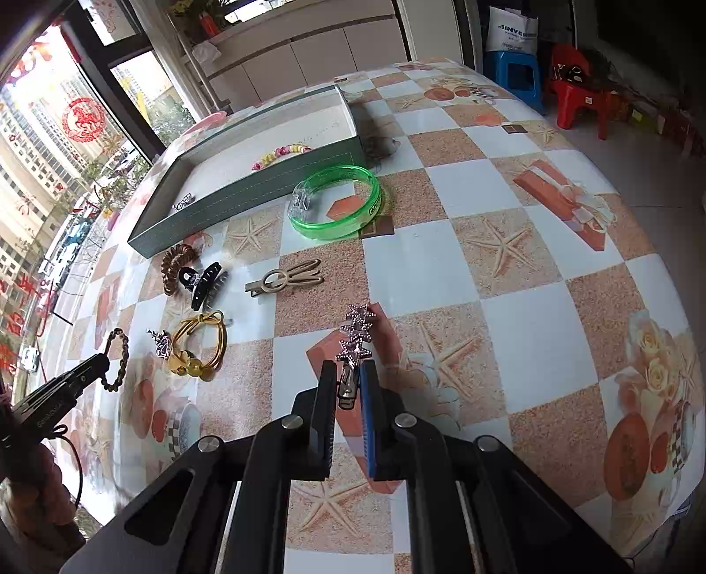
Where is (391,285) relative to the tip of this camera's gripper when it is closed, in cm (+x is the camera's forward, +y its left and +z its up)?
(3.4, -2.7, 4.7)

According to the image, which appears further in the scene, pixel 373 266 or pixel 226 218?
pixel 226 218

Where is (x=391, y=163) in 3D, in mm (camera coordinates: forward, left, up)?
(223, -42, 126)

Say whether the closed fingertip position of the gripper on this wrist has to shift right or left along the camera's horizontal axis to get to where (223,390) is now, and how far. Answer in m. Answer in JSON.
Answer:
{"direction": "left", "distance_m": 0.082}

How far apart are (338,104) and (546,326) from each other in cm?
38.9

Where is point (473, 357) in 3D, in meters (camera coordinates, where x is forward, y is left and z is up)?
(0.129, -0.067, -0.029)

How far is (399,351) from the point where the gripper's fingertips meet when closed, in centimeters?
3.3

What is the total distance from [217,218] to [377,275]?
0.184 meters

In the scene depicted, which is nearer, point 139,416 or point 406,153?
point 139,416

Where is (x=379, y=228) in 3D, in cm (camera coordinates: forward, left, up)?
(18.8, -2.4, 5.2)

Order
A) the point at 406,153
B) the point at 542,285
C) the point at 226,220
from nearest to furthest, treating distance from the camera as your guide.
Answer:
the point at 542,285, the point at 406,153, the point at 226,220

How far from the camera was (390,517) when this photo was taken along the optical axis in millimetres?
102

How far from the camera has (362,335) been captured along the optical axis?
0.488 feet

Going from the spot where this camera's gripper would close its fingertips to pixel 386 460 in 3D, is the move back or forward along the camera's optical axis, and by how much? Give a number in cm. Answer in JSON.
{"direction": "back", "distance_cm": 6.1}

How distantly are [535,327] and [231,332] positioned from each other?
0.196 meters

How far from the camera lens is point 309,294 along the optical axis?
0.177 m

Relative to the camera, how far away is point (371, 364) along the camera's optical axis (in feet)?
0.385

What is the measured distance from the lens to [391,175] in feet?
0.703

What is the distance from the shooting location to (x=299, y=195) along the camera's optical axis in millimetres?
209

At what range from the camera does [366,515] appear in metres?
0.105

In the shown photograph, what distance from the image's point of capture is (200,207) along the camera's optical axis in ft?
0.753

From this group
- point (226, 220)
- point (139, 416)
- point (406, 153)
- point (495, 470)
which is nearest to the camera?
point (495, 470)

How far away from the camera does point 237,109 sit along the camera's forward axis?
1217 mm

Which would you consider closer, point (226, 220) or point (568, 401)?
point (568, 401)

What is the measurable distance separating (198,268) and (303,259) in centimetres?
11.3

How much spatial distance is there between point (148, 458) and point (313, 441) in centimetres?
18.8

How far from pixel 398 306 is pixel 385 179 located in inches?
4.78
